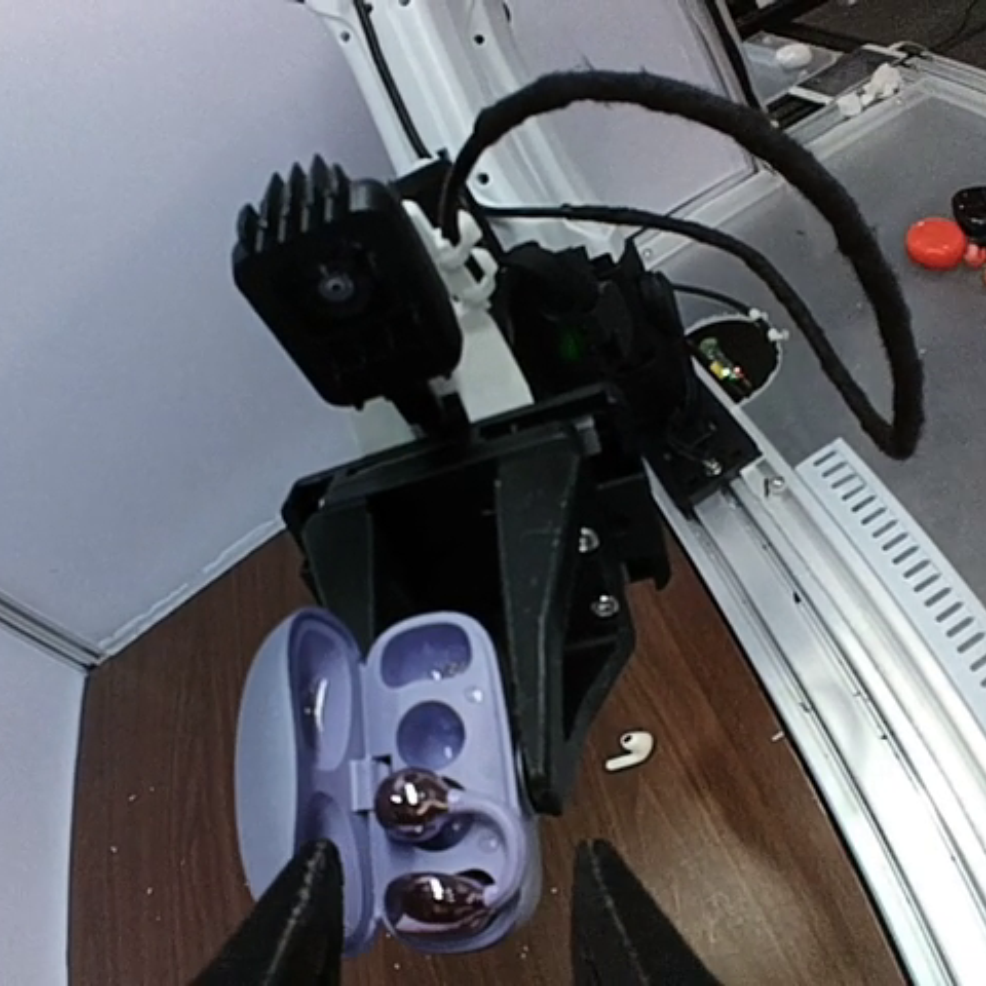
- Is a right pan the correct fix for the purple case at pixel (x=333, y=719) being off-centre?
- No.
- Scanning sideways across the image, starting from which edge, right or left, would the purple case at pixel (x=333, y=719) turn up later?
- Right.
